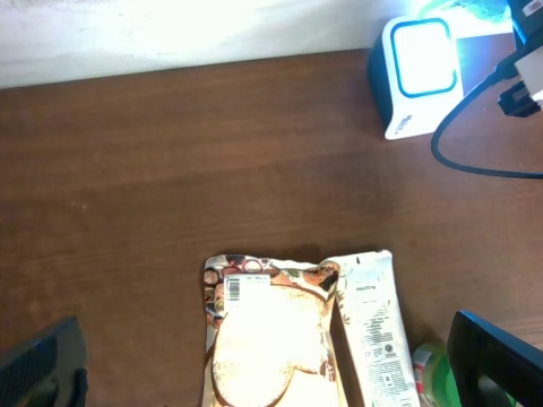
What depth does the camera see the packet at (269, 295) at in centimeters? Answer in a sentence.
Answer:
It's roughly 39.2 centimetres from the lens.
